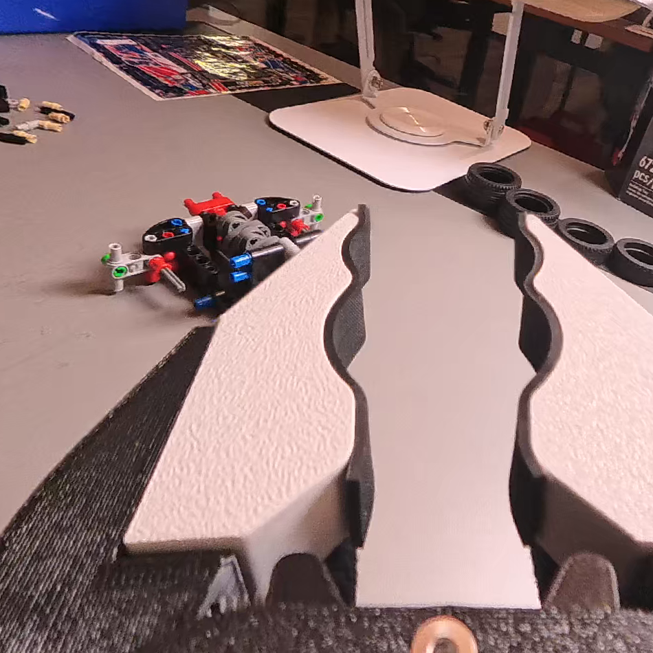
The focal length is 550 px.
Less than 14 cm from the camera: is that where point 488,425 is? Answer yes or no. no
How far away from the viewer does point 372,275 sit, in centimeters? Depth: 32.0 cm.
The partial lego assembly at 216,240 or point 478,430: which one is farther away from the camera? Probably the partial lego assembly at 216,240.
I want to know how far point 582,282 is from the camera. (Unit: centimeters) About 9.7 cm from the camera.
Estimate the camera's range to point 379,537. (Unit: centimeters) Looks like 20.2 cm.
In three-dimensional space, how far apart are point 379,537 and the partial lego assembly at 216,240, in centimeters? 17.7 cm or so.
